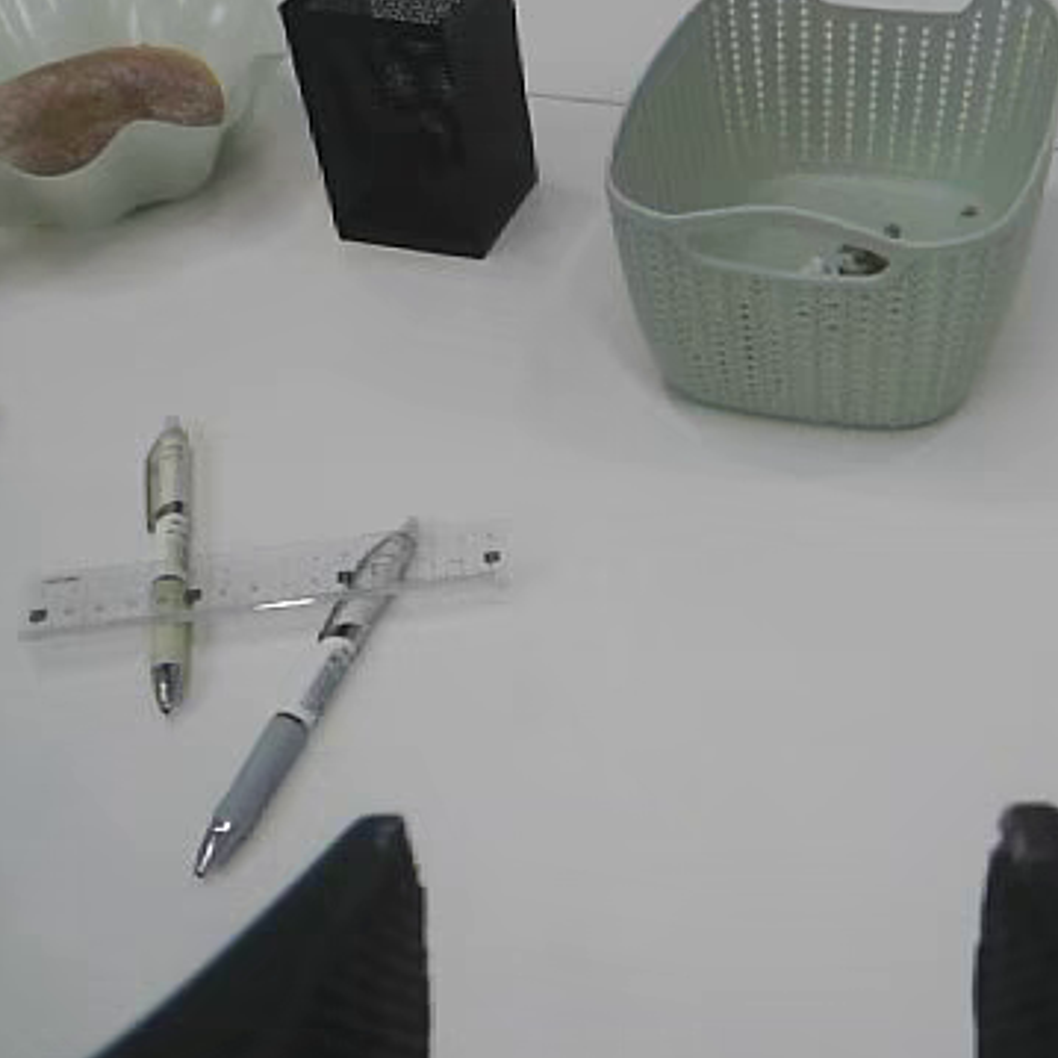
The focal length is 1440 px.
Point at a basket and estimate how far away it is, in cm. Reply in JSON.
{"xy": [829, 169], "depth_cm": 67.6}
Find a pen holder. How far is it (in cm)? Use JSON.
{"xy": [402, 27], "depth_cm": 57.4}
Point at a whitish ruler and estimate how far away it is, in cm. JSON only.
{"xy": [284, 576], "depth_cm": 49.6}
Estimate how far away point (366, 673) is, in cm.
47.5
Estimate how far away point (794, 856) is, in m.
0.419
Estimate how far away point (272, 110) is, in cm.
74.4
